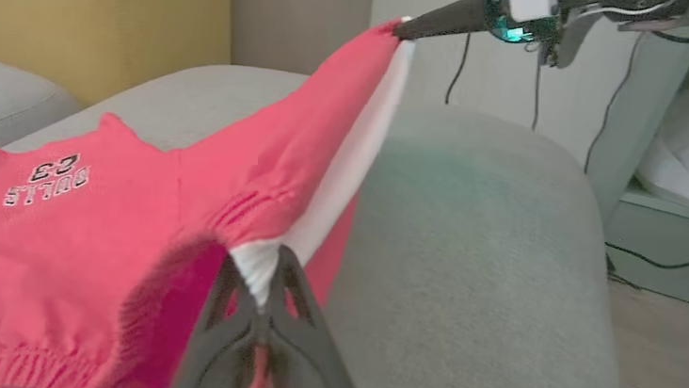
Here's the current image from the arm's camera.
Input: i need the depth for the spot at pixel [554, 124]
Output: 44.9 inches
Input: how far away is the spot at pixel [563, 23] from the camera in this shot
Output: 11.9 inches
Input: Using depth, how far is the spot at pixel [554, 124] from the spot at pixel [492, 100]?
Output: 5.7 inches
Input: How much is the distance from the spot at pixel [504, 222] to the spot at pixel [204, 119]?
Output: 11.3 inches
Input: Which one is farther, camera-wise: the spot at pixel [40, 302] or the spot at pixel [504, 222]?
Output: The spot at pixel [504, 222]
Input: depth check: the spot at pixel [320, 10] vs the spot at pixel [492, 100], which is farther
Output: The spot at pixel [492, 100]
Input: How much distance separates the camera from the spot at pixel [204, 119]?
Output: 17.7 inches
